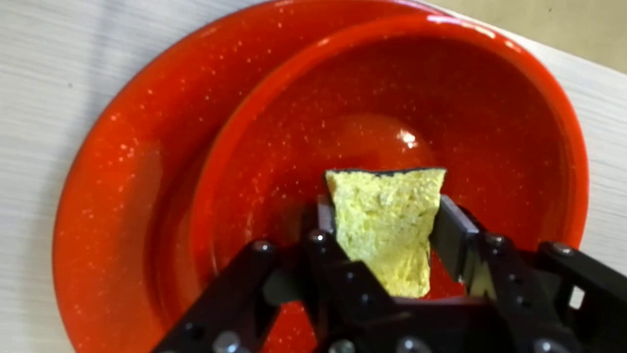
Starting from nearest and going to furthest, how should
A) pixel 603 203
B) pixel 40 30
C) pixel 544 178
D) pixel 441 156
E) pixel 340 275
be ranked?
1. pixel 340 275
2. pixel 40 30
3. pixel 544 178
4. pixel 441 156
5. pixel 603 203

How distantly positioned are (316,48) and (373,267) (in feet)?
0.304

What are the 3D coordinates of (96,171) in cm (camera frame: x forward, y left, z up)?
(15.3, 9.2, 0.2)

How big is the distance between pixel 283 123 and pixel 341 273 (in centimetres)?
8.7

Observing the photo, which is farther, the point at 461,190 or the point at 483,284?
the point at 461,190

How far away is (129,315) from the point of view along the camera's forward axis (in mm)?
175

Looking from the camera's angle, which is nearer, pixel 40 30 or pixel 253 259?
pixel 253 259

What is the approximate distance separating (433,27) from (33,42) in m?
0.160

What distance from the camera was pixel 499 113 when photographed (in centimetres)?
16.7

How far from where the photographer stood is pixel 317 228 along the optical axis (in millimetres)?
141

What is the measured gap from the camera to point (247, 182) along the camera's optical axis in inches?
6.73

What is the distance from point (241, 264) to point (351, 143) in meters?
0.094

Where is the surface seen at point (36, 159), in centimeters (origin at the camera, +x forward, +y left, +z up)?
(15.9, 12.2, 0.7)

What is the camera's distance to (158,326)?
182 millimetres

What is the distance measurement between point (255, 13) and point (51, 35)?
8.4cm

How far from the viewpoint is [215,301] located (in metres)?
0.095

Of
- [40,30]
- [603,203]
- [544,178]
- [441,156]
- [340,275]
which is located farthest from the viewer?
[603,203]

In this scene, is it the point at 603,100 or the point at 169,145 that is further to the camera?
the point at 603,100

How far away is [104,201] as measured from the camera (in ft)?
0.514

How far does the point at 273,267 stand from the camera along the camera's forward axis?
0.111 metres

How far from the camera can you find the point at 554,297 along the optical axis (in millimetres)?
117

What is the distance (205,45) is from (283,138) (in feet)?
0.173

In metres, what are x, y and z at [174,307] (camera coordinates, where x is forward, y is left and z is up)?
(0.183, 0.070, -0.066)
